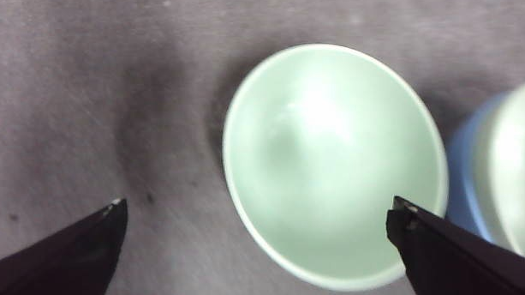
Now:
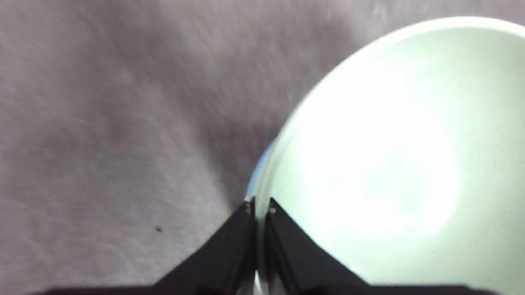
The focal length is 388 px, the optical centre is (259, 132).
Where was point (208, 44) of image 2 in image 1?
[420, 24]
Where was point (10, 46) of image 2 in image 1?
out of view
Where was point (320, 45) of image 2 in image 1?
[501, 62]
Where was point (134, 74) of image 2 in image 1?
[362, 21]
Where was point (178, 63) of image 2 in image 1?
[395, 27]
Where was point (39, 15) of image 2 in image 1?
out of view
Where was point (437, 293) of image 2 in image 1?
on the gripper
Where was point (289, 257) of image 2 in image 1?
on the gripper
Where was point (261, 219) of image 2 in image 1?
on the gripper
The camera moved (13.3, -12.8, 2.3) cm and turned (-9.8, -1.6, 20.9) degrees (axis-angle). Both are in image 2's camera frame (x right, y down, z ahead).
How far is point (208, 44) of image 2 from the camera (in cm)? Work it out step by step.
Same point in image 1: (420, 24)
Lens distortion: small
Without the rotation = (420, 24) rotated by (9.8, 1.6, -20.9) degrees = (379, -111)
Parallax in x = 379 − 208 = 171 px
Pixels from centre = 379 − 259 = 120 px
Depth = (focal length × move right − pixels from centre × move ahead) ÷ parallax = (388 × 13.3 − 120 × 2.3) ÷ 171 = (5160.4 − 276) ÷ 171 = 4884.4 ÷ 171 = 28.6 cm
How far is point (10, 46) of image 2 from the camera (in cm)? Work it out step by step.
Same point in image 1: out of view, so can't triangulate
Estimated depth ≈ 26.4 cm
